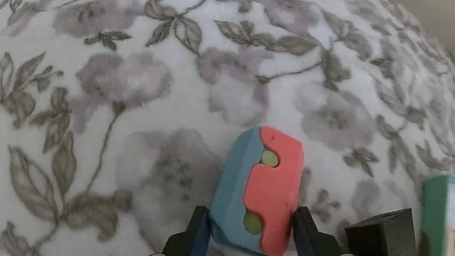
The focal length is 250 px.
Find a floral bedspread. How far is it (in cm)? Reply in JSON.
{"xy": [103, 50], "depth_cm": 13.9}
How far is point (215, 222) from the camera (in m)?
0.109
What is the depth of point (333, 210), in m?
0.155
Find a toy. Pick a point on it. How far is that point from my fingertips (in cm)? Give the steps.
Where the fingertips would meet: at (249, 215), depth: about 13.1 cm
Toy: at (255, 196), depth: about 11.4 cm
Forward = object depth - fingertip depth = 11.4 - 13.1 = -1.7 cm
Right of the fingertips: about 0.3 cm
Down from the fingertips: about -1.3 cm
Total distance = sqrt(forward^2 + right^2 + down^2) = sqrt((-1.7)^2 + 0.3^2 + (-1.3)^2) = 2.2 cm
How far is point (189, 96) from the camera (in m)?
0.148
